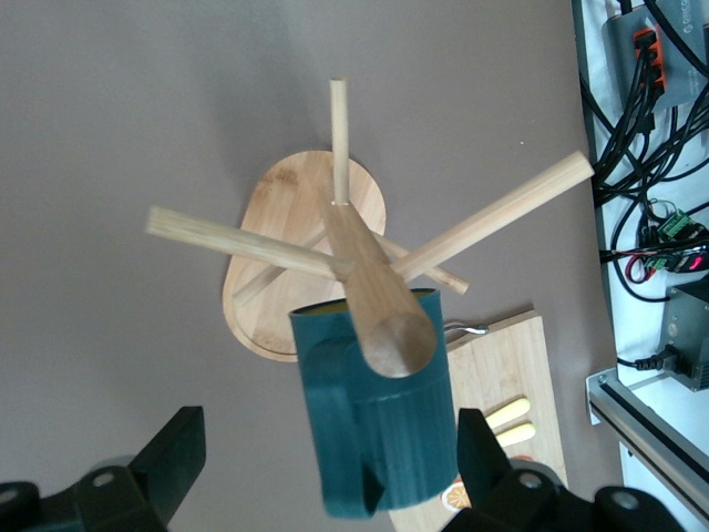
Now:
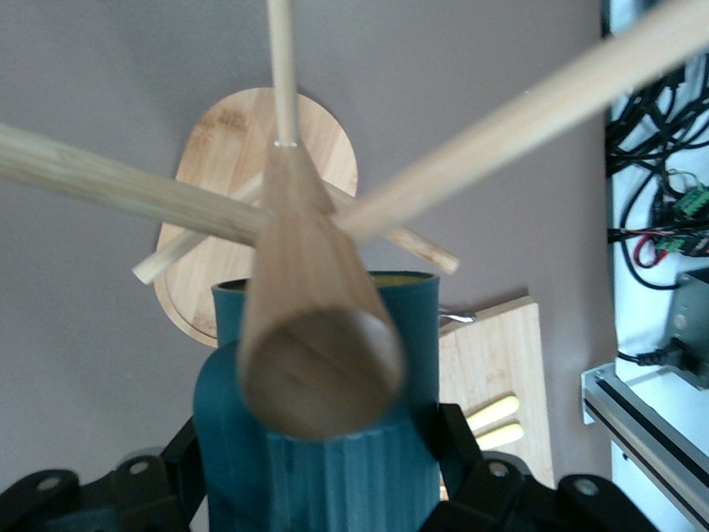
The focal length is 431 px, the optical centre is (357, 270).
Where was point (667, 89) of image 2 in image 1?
[640, 135]
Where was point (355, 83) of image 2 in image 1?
[382, 143]
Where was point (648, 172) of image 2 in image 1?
[632, 201]
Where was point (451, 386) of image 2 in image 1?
[469, 390]
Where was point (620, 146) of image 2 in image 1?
[606, 181]
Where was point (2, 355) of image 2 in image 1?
[102, 367]
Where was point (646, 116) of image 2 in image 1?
[625, 156]
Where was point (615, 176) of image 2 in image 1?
[603, 206]
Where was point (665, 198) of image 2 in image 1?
[649, 223]
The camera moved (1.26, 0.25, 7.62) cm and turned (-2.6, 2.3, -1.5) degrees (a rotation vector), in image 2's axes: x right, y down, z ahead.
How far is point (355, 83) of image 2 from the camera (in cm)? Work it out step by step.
Match in image 1: (382, 143)
Lens distortion: small
Without the rotation = (382, 143) rotated by (2.6, -2.3, 1.5) degrees = (369, 122)
Shift in y = 122 - 83 = 39 px
Pixels from centre = 122 - 270 = -148 px
Depth = (focal length * move down - pixels from centre * move ahead) / shift = (431 * 0.25 - (-148) * 7.62) / 39 = (107.75 - (-1127.76)) / 39 = 1235.51 / 39 = 31.7 cm
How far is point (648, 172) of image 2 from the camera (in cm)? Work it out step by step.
Match in image 1: (632, 201)
Lens distortion: small
Without the rotation = (632, 201) rotated by (2.6, -2.3, 1.5) degrees = (612, 190)
Shift in x = 612 - 648 = -36 px
Pixels from centre = 612 - 357 = 255 px
Depth = (focal length * move right - pixels from centre * move ahead) / shift = (431 * 1.26 - 255 * 7.62) / (-36) = (543.06 - 1943.1) / (-36) = -1400.04 / (-36) = 38.9 cm
